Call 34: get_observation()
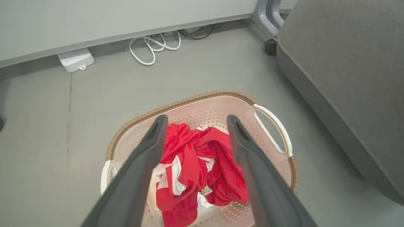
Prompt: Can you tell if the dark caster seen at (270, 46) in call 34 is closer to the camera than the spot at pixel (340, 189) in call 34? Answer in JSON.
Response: {"value": false}

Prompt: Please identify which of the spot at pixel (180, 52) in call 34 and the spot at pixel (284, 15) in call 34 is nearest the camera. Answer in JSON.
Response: {"value": "spot at pixel (180, 52) in call 34"}

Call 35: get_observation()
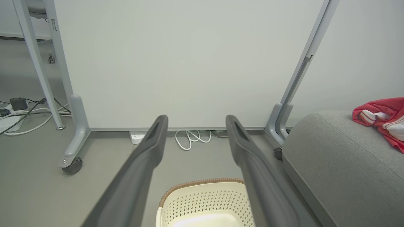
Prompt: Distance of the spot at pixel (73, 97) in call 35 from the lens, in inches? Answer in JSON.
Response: {"value_in": 23.2}

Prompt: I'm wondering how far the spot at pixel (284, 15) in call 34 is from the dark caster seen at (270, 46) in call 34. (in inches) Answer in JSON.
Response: {"value_in": 9.2}

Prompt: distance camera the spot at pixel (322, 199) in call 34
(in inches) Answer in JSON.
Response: {"value_in": 15.0}

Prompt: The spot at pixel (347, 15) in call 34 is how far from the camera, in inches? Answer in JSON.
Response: {"value_in": 11.6}

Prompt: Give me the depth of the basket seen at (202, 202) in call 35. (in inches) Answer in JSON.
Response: {"value_in": 19.5}

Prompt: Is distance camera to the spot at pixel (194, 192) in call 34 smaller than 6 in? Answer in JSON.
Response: {"value": false}

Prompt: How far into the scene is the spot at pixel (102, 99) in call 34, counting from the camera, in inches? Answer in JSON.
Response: {"value_in": 18.0}

